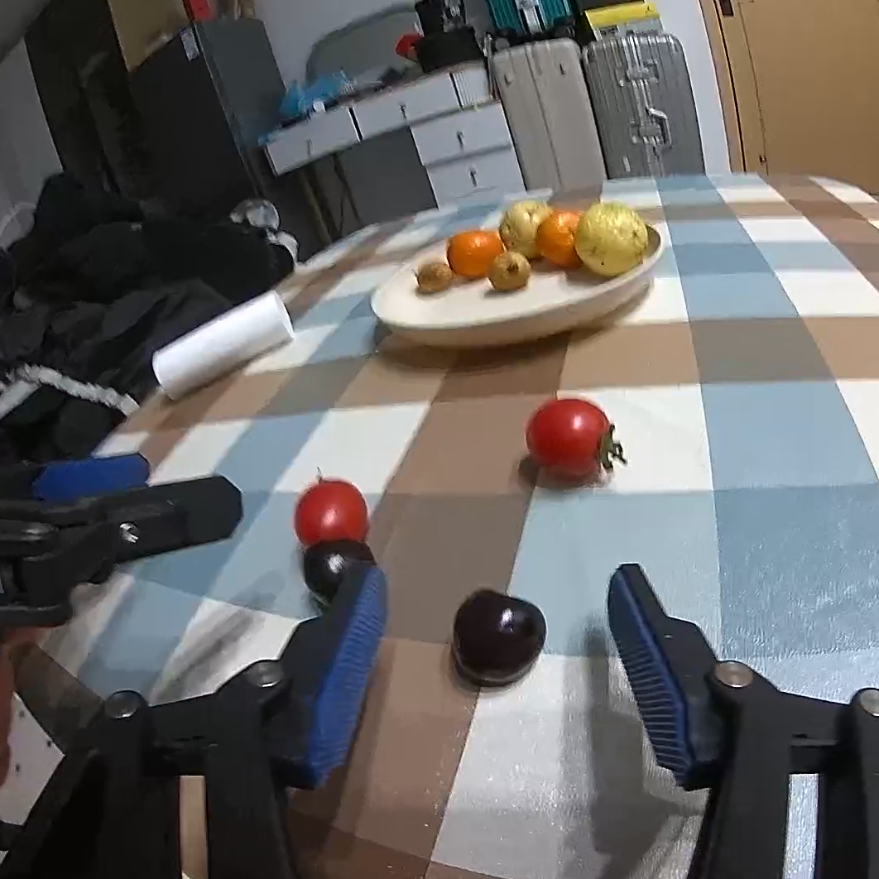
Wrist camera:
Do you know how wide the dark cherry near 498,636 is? My estimate is 24 millimetres.
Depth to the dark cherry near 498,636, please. Approximately 124 millimetres.
